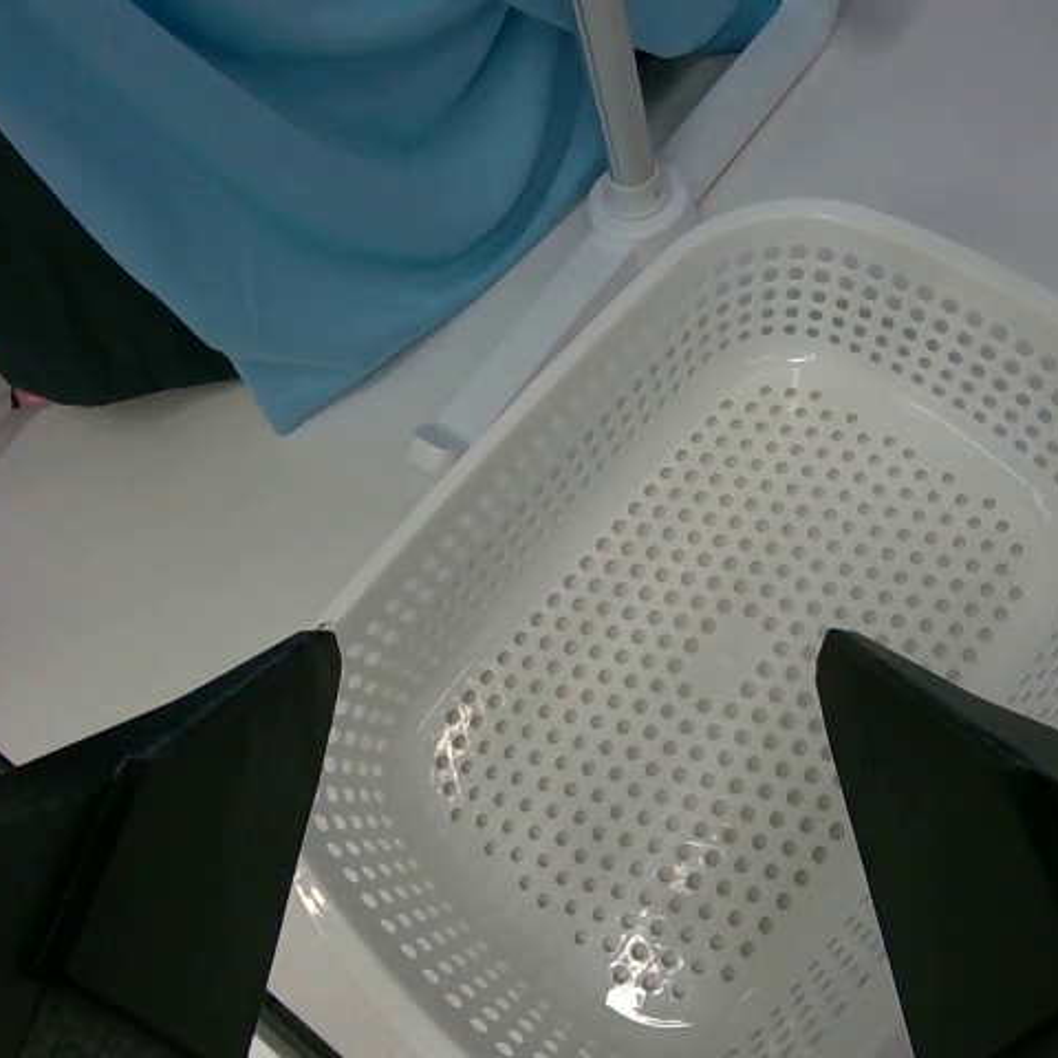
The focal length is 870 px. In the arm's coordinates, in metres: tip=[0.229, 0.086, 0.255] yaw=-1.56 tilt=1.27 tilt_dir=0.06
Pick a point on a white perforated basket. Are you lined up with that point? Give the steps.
White perforated basket: pixel (583, 847)
Where the gripper would land if it went straight down: (666, 800)
Error right in the picture ≈ -0.037 m
Error up in the picture ≈ -0.019 m
Picture right, in the arm's axes = (cos(yaw), sin(yaw)) = (cos(-1.56), sin(-1.56)) = (0.011, -1.000)
Picture up, in the arm's axes = (-sin(yaw), cos(yaw)) = (1.000, 0.011)
Move = error right × picture right + error up × picture up = -0.037 × (0.011, -1.000) + (-0.019) × (1.000, 0.011) = (-0.019, 0.037) m
New position = tip + move = (0.229, 0.086) + (-0.019, 0.037) = (0.210, 0.123) m
Distance to move = √((-0.019)² + 0.037²) = 0.042 m
Lined up (within 0.02 m)? 0.042 ≥ 0.02, so no
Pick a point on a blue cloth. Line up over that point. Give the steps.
Blue cloth: pixel (318, 175)
Where the gripper would land if it went straight down: (666, 800)
Error right in the picture ≈ -0.130 m
Error up in the picture ≈ 0.247 m
Picture right, in the arm's axes = (cos(yaw), sin(yaw)) = (cos(-1.56), sin(-1.56)) = (0.011, -1.000)
Picture up, in the arm's axes = (-sin(yaw), cos(yaw)) = (1.000, 0.011)
Move = error right × picture right + error up × picture up = -0.130 × (0.011, -1.000) + 0.247 × (1.000, 0.011) = (0.246, 0.133) m
New position = tip + move = (0.229, 0.086) + (0.246, 0.133) = (0.475, 0.219) m
Distance to move = √(0.246² + 0.133²) = 0.280 m
Lined up before moving (within 0.02 m)? 0.280 ≥ 0.02, so no
